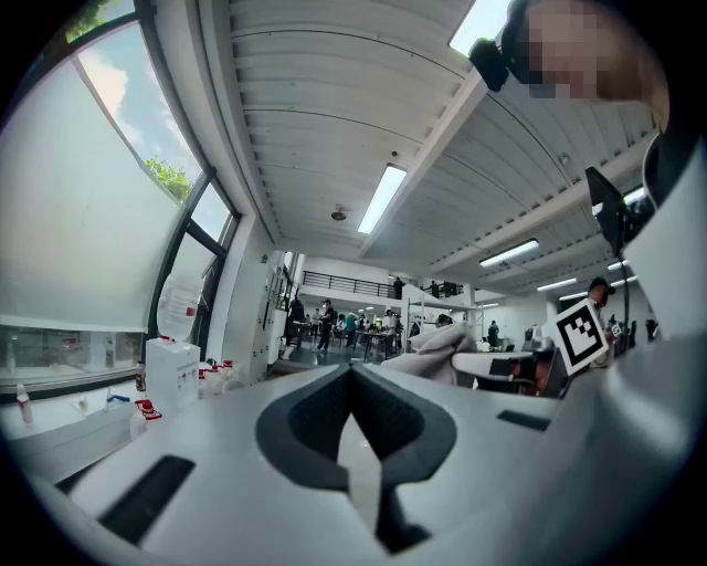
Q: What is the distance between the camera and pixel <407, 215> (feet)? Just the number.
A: 7.8
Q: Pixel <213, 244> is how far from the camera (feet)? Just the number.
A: 5.7
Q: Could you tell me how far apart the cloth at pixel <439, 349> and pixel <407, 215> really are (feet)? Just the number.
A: 8.4
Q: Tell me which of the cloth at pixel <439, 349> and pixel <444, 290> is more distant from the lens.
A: pixel <444, 290>
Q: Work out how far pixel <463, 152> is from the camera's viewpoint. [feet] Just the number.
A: 4.0
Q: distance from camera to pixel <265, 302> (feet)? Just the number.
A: 7.3
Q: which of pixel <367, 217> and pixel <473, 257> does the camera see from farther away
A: pixel <473, 257>
